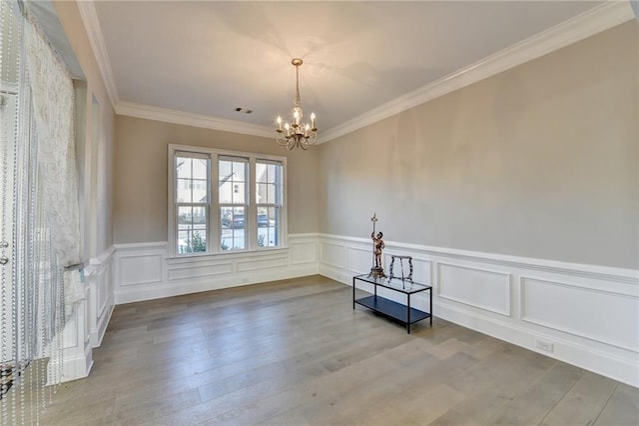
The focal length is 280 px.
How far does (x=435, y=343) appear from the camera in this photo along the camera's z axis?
9.74 feet

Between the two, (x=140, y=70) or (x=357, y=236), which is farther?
(x=357, y=236)

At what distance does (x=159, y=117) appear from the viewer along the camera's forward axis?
4.52 metres

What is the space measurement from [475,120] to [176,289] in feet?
16.5

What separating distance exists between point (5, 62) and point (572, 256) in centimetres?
442

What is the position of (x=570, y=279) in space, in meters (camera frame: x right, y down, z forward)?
(2.32, 0.61, 2.58)

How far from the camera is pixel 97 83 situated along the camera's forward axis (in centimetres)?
296

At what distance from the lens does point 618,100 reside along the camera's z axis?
2.31 metres

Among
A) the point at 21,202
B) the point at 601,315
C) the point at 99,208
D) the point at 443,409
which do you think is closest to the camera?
the point at 21,202

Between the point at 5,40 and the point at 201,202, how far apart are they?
11.3 feet

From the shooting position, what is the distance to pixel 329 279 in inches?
220

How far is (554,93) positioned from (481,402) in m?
2.80

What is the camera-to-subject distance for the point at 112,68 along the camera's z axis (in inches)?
127

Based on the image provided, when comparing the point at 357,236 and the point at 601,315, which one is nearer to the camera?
the point at 601,315

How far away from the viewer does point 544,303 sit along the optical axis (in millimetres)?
2752

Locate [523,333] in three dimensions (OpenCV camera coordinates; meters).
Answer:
(2.10, 1.23, 2.86)

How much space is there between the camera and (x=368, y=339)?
10.1 ft

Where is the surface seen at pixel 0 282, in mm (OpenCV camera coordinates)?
(-1860, 405, 1627)

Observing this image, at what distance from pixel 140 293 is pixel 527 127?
557cm

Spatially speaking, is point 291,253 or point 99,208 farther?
point 291,253

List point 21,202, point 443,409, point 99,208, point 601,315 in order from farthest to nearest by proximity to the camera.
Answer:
point 99,208
point 601,315
point 443,409
point 21,202

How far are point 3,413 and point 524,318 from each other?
431 centimetres

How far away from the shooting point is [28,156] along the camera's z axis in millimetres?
1695
